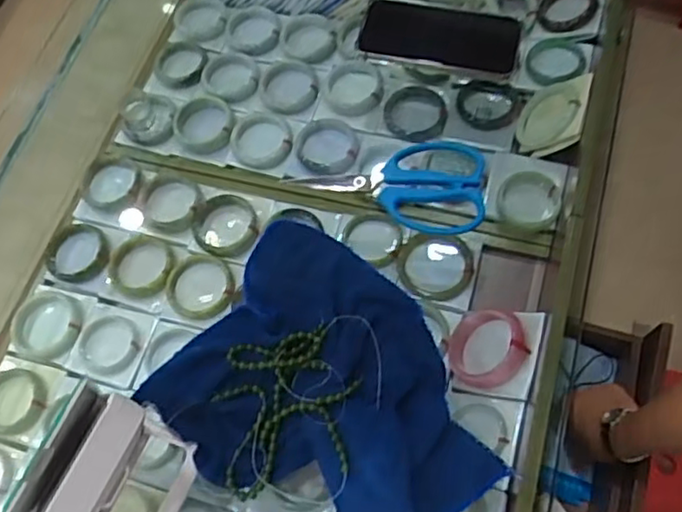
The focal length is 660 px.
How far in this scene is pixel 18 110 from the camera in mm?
1900

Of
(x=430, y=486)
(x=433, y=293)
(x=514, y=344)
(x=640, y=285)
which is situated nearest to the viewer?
(x=430, y=486)

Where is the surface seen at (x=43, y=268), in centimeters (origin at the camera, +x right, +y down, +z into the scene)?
(-33.0, 1.4, 73.0)

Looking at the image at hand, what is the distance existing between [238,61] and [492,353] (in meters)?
0.48

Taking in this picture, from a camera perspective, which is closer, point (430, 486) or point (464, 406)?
point (430, 486)

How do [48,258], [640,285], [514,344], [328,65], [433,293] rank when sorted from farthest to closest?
[640,285] → [328,65] → [48,258] → [433,293] → [514,344]

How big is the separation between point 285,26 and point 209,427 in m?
0.53

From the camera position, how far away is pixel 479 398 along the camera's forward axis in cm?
59.7

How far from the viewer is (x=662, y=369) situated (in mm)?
759

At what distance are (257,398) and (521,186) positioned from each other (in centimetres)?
35.9

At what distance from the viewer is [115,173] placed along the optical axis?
0.76m

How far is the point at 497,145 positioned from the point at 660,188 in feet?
4.72

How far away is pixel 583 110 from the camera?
0.68m

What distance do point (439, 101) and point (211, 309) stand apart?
357mm

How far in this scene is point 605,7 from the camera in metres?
0.78

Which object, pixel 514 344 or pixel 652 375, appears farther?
pixel 652 375

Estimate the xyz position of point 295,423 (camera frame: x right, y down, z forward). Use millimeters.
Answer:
(-35, 131, 514)

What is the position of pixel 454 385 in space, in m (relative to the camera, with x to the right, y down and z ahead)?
(0.109, 0.125, 0.631)

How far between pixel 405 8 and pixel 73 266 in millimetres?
453

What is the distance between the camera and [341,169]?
74.4 centimetres

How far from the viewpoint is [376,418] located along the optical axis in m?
0.52

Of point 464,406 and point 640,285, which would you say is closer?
point 464,406

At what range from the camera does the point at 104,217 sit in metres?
0.76
